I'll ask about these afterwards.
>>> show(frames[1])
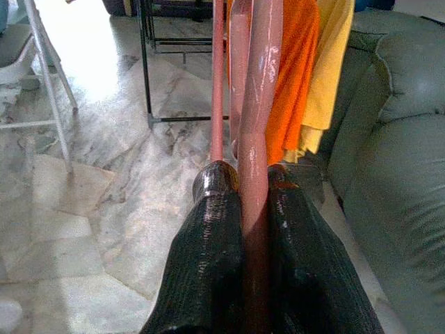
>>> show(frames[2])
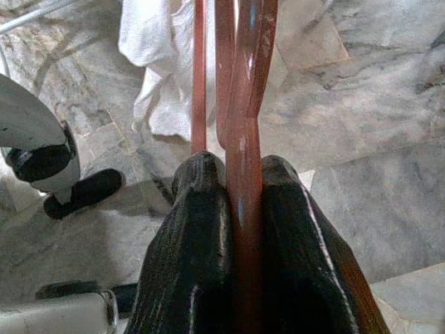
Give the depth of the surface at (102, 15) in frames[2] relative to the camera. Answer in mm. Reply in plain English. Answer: It's about 936mm away.
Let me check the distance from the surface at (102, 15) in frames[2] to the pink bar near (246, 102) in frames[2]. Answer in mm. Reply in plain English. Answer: Straight line: 1017mm.
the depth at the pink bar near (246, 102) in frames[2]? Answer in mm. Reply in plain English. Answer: Around 78mm.
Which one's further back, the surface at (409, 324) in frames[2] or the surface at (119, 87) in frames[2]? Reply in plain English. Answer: The surface at (119, 87) in frames[2] is further.
